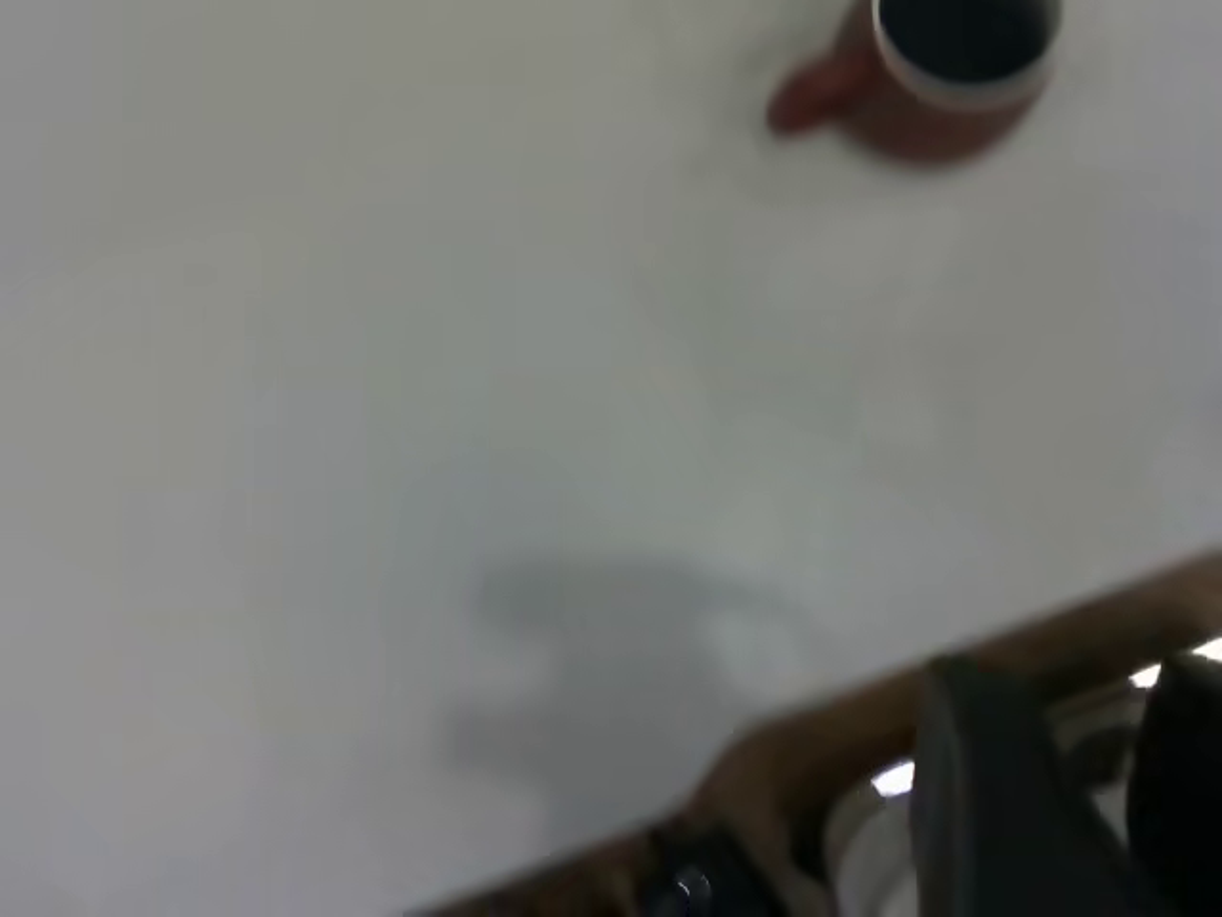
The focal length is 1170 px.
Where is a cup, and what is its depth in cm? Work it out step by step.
Location: (927, 77)
Edge pixels: (785, 80), (1045, 80)
Span in the image = 1045 − 785 = 260 px
Physical span ≈ 10.2 cm
Distance = focal length × physical span ÷ span in the image = 1170 × 10.2 ÷ 260 = 45.9 cm
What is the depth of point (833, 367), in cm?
54.6
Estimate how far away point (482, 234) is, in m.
0.56
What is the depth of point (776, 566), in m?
0.54
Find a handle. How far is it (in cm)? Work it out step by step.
Location: (821, 90)
Edge pixels: (768, 121), (877, 57)
Span in the image = √((877 − 768)² + (121 − 57)²) = 126 px
Physical span ≈ 5.4 cm
Distance = focal length × physical span ÷ span in the image = 1170 × 5.4 ÷ 126 = 50.1 cm
